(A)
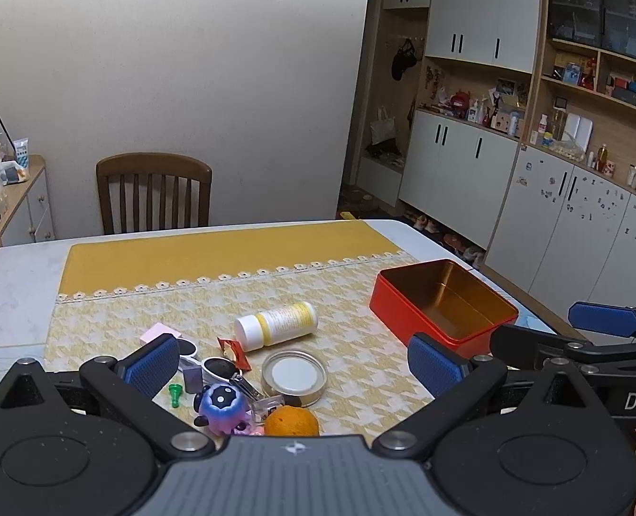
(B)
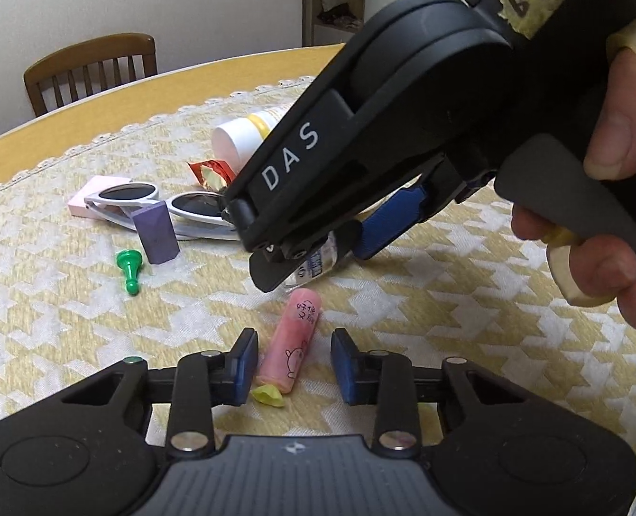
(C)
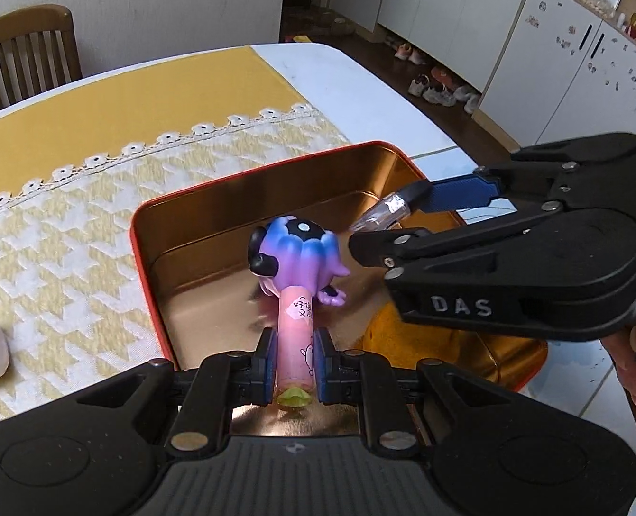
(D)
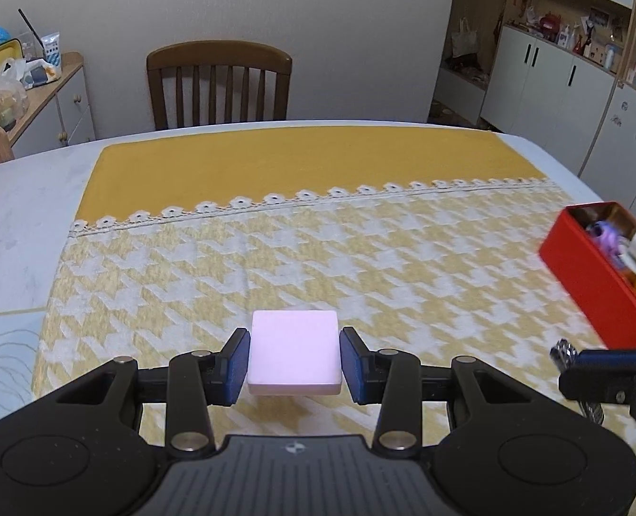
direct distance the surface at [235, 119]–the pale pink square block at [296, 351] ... 102.4 centimeters
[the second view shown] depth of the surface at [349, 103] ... 7.2 centimeters
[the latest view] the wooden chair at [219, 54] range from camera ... 87.2 centimeters
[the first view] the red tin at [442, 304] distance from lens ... 63.2 centimeters
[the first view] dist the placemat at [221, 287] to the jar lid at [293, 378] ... 22.8 centimeters
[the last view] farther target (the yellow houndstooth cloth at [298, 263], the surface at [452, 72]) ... the surface at [452, 72]
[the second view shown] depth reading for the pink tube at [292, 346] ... 15.6 centimeters
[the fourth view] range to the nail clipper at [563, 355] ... 24.1 centimeters
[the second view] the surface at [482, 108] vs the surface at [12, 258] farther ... the surface at [12, 258]
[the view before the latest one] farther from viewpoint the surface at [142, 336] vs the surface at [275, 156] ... the surface at [275, 156]
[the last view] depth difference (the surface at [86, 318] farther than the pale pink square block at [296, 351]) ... 8.0 centimeters
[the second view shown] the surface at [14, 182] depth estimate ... 26.4 centimeters
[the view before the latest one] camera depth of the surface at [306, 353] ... 14.1 centimeters
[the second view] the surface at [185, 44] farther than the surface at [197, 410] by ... 94.3 centimeters
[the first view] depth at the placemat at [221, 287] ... 55.7 centimeters
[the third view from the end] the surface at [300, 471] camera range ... 5.3 centimeters
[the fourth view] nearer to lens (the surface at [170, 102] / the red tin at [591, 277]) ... the red tin at [591, 277]
